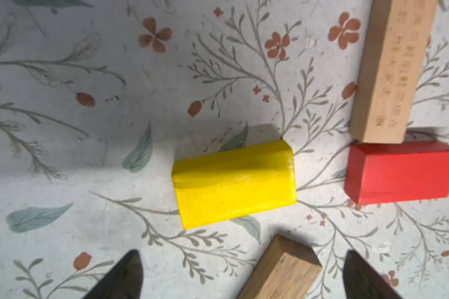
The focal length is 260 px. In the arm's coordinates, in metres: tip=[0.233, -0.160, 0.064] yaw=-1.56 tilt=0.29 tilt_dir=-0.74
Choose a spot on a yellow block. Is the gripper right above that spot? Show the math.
Yellow block: pixel (235, 183)
Where the gripper would land: (227, 210)
Gap right in the picture ~ 0.004 m
Gap up in the picture ~ 0.013 m
Picture right, in the arm's axes = (cos(yaw), sin(yaw)) = (cos(-1.56), sin(-1.56)) = (0.011, -1.000)
Picture up, in the arm's axes = (-sin(yaw), cos(yaw)) = (1.000, 0.011)
Move = gap right * picture right + gap up * picture up = 0.004 * (0.011, -1.000) + 0.013 * (1.000, 0.011) = (0.013, -0.004) m
Goal = tip + move = (0.233, -0.160) + (0.013, -0.004) = (0.246, -0.164) m
Distance to move = sqrt(0.013**2 + (-0.004)**2) = 0.014 m
Lined up (within 0.02 m)? 0.014 < 0.02, so yes
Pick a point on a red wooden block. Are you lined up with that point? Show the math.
Red wooden block: pixel (407, 171)
Where the gripper would land: (227, 210)
Gap right in the picture ~ 0.100 m
Gap up in the picture ~ 0.010 m
Picture right, in the arm's axes = (cos(yaw), sin(yaw)) = (cos(-1.56), sin(-1.56)) = (0.011, -1.000)
Picture up, in the arm's axes = (-sin(yaw), cos(yaw)) = (1.000, 0.011)
Move = gap right * picture right + gap up * picture up = 0.100 * (0.011, -1.000) + 0.010 * (1.000, 0.011) = (0.011, -0.100) m
Goal = tip + move = (0.233, -0.160) + (0.011, -0.100) = (0.244, -0.260) m
Distance to move = sqrt(0.011**2 + (-0.100)**2) = 0.101 m
Lined up (within 0.02 m)? 0.101 >= 0.02, so no
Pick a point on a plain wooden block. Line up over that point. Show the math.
Plain wooden block: pixel (288, 268)
Where the gripper would land: (227, 210)
Gap right in the picture ~ 0.035 m
Gap up in the picture ~ -0.041 m
Picture right, in the arm's axes = (cos(yaw), sin(yaw)) = (cos(-1.56), sin(-1.56)) = (0.011, -1.000)
Picture up, in the arm's axes = (-sin(yaw), cos(yaw)) = (1.000, 0.011)
Move = gap right * picture right + gap up * picture up = 0.035 * (0.011, -1.000) + (-0.041) * (1.000, 0.011) = (-0.041, -0.035) m
Goal = tip + move = (0.233, -0.160) + (-0.041, -0.035) = (0.192, -0.195) m
Distance to move = sqrt((-0.041)**2 + (-0.035)**2) = 0.054 m
Lined up before moving (within 0.02 m)? 0.054 >= 0.02, so no
